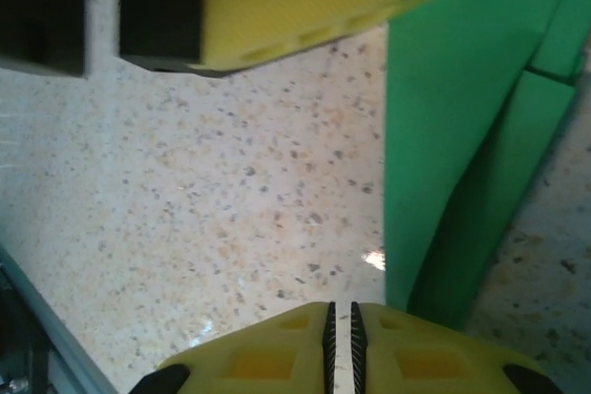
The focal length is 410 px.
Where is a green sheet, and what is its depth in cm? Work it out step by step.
Location: (472, 123)
Edges: (388, 63), (556, 125)
Span in pixels = √((556 − 388)² + (125 − 63)²) = 179 px
True span ≈ 4.0 cm
Distance = focal length × true span / span in pixels = 410 × 4.0 / 179 = 9.2 cm
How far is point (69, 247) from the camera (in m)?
0.242
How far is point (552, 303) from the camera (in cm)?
7.9
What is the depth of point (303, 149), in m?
0.118
